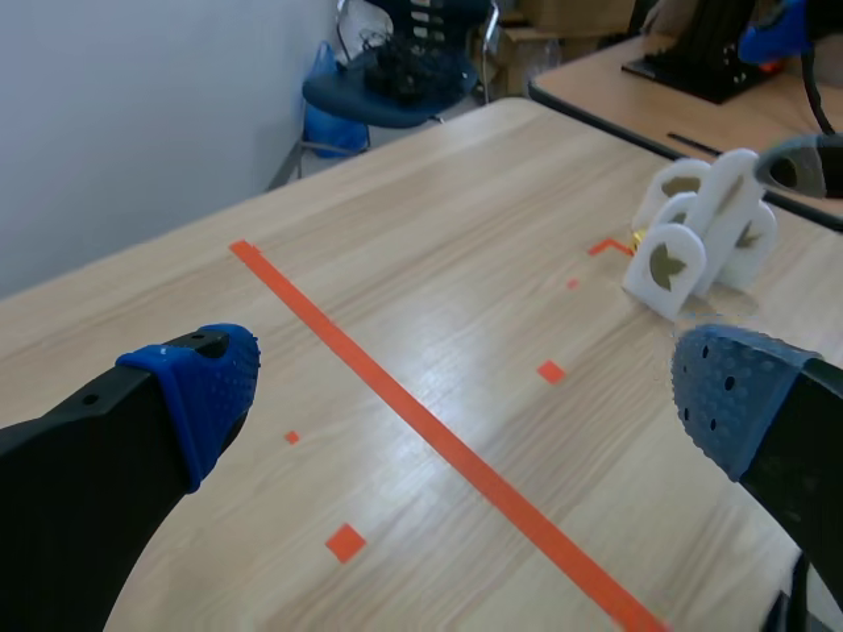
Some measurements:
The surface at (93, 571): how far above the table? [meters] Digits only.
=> 0.265
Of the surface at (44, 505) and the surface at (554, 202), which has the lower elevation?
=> surface at (554, 202)
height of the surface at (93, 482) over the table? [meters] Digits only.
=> 0.273
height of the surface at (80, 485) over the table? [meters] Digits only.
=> 0.275
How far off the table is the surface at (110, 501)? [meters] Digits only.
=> 0.268
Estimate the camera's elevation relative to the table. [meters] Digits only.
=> 0.342
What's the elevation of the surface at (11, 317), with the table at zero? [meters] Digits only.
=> 0.000
